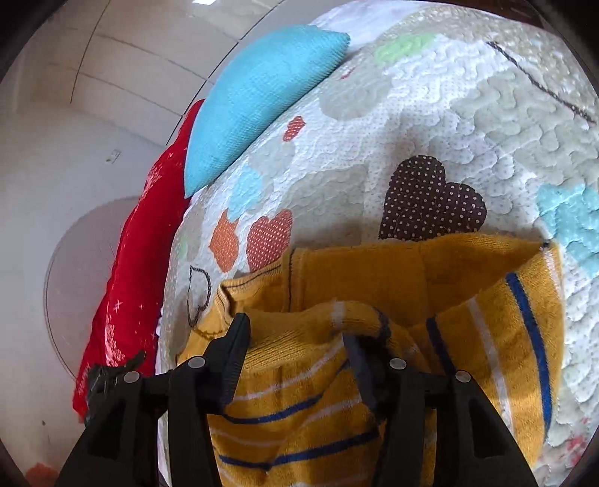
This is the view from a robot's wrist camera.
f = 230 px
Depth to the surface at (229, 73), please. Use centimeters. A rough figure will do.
30 centimeters.
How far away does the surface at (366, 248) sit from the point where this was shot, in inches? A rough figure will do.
5 inches.
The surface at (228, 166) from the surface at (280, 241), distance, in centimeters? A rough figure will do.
27 centimeters.
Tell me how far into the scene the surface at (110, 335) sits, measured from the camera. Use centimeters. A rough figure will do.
45 centimeters.
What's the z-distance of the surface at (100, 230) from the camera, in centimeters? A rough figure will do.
116 centimeters.
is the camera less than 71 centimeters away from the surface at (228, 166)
Yes.
